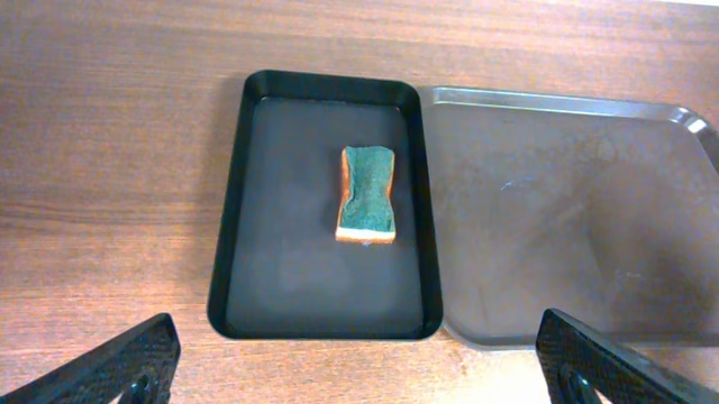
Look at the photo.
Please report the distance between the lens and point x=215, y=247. Roughly 13.2 in.
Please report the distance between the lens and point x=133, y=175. Roughly 14.0 in.
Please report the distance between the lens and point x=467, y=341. Roughly 12.7 in.
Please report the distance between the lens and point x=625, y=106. Roughly 19.2 in.
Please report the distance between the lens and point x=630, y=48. Roughly 22.2 in.
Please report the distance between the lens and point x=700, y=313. Roughly 14.8 in.
